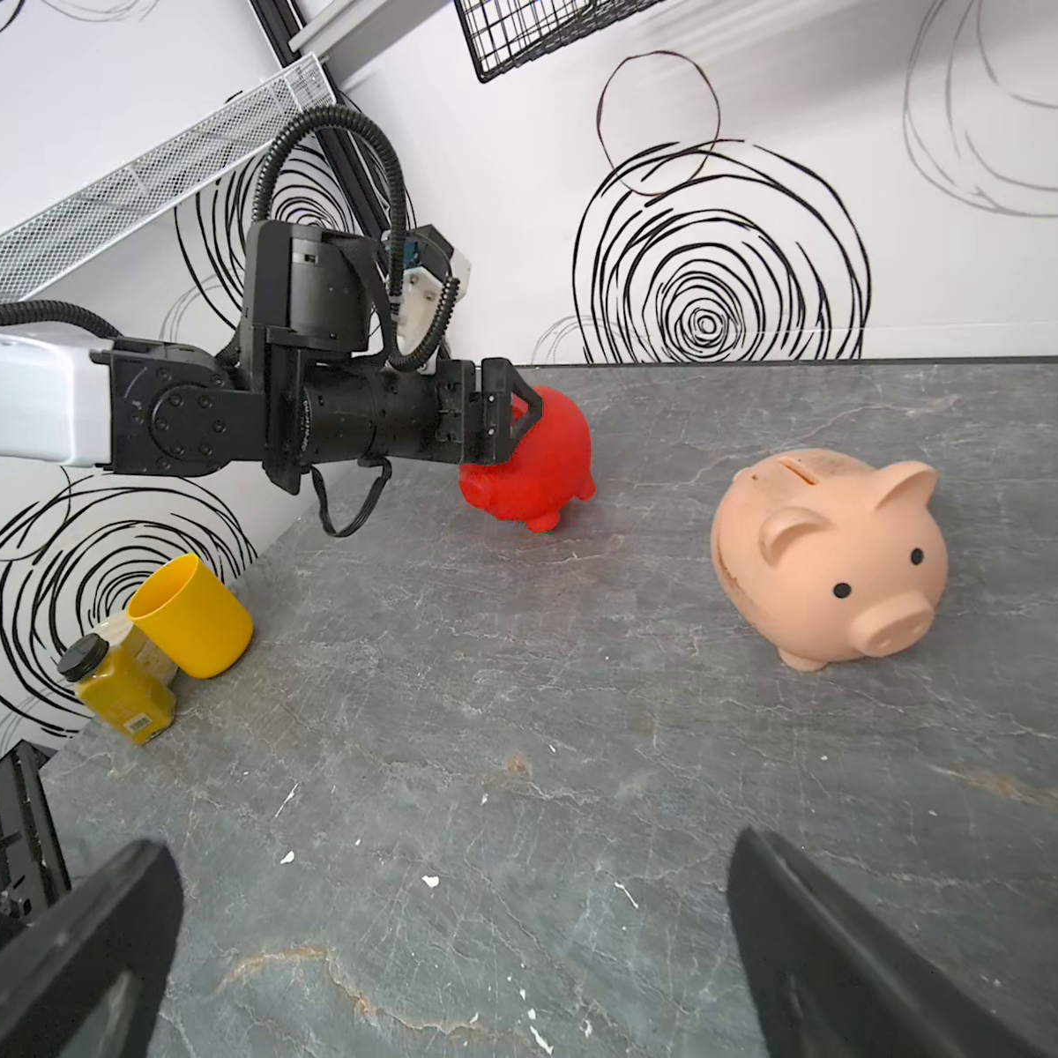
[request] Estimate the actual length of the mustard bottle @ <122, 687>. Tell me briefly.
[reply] 11.0cm, roughly.
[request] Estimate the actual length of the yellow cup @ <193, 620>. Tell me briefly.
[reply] 11.5cm, roughly.
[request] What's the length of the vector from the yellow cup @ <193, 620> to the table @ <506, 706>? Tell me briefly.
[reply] Looks like 32.1cm.
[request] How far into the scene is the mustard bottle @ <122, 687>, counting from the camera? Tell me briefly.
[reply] 54.0cm.
